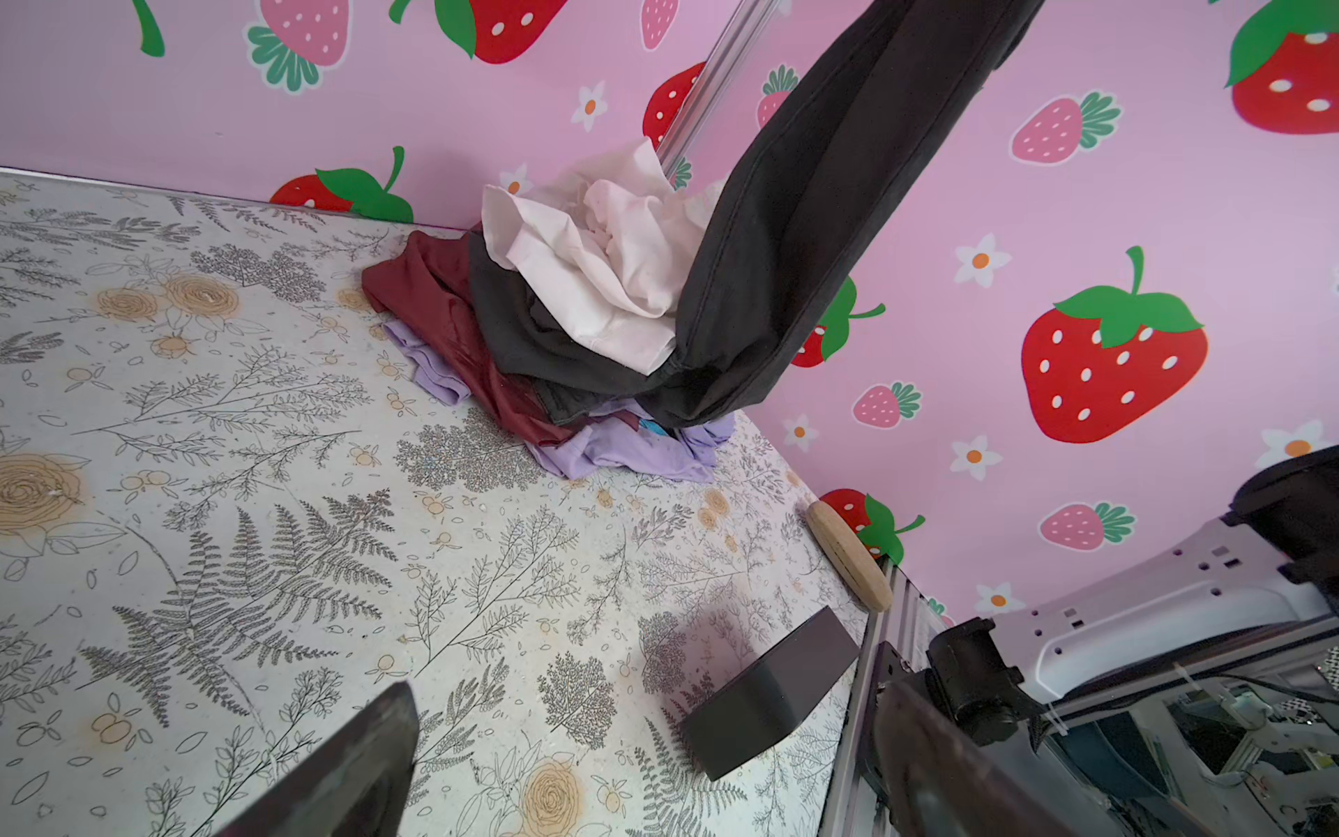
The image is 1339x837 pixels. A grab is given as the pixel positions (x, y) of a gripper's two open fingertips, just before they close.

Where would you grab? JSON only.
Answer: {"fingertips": [[757, 622], [818, 727]]}

